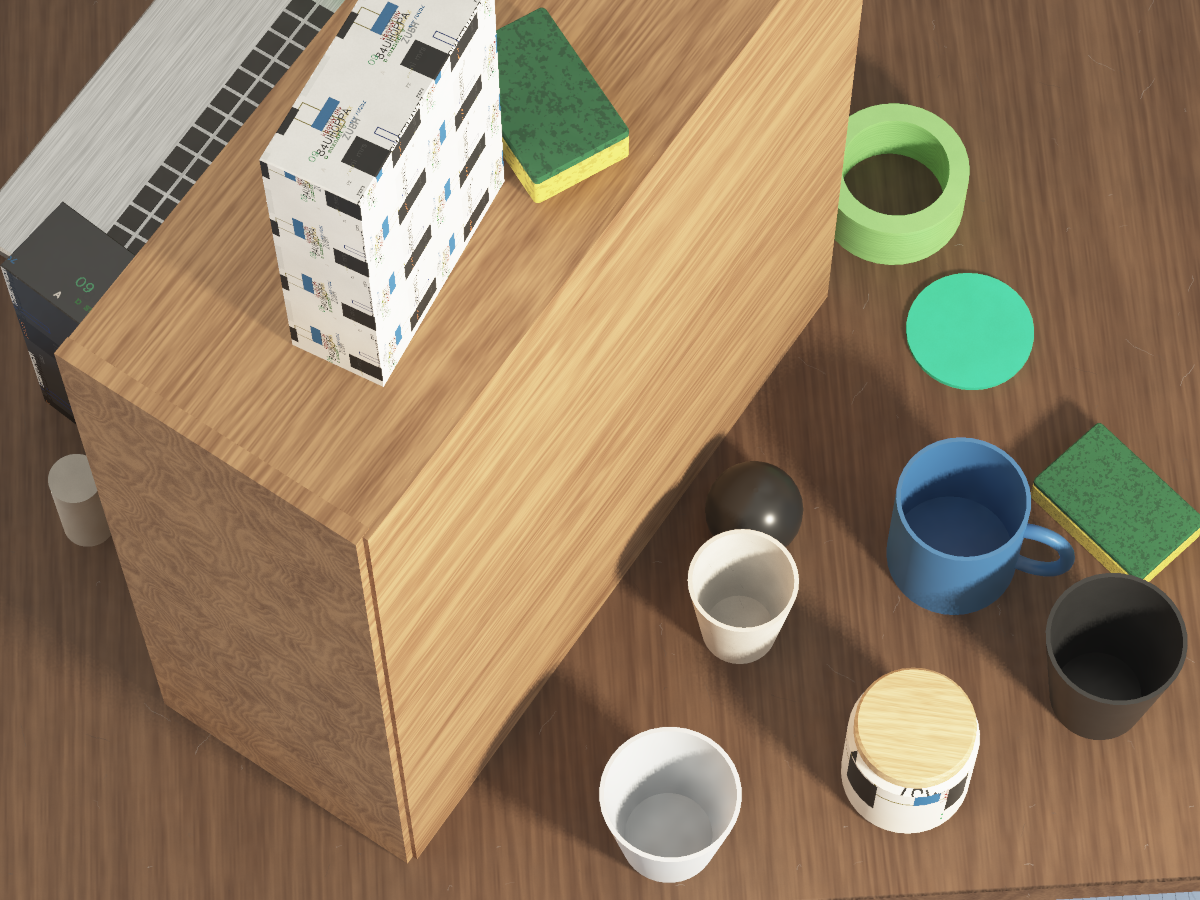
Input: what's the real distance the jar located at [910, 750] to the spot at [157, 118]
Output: 0.73 m
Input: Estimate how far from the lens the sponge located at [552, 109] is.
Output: 2.02 m
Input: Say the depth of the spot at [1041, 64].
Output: 2.69 m
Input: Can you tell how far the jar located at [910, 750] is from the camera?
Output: 2.36 m
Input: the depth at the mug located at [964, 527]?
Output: 2.53 m
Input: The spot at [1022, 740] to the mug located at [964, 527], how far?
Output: 0.16 m
